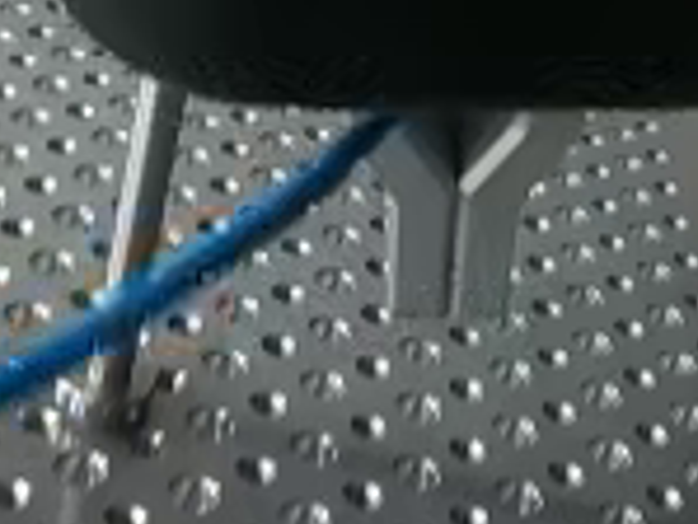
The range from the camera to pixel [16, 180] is 0.322 m.
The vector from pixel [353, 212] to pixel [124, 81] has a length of 0.076 m.
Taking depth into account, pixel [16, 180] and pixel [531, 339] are 0.121 m apart.
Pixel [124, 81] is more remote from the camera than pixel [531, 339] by 0.057 m.
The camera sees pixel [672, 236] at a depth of 0.377 m.
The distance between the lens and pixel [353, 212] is 0.345 m.
